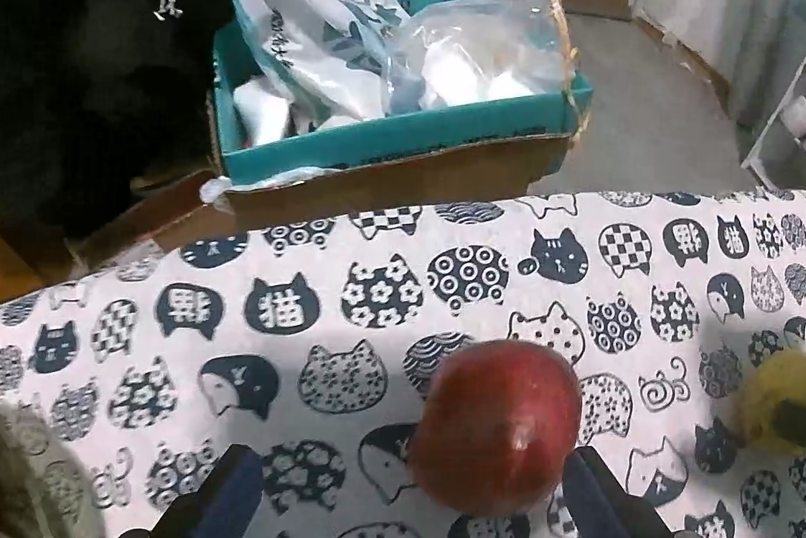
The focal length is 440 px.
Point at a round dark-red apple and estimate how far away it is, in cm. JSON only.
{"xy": [494, 437], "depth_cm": 14.2}
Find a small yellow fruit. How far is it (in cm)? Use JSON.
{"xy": [785, 372], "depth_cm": 17.6}
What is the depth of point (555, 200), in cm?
24.6
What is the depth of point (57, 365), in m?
0.19
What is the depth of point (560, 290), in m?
0.23
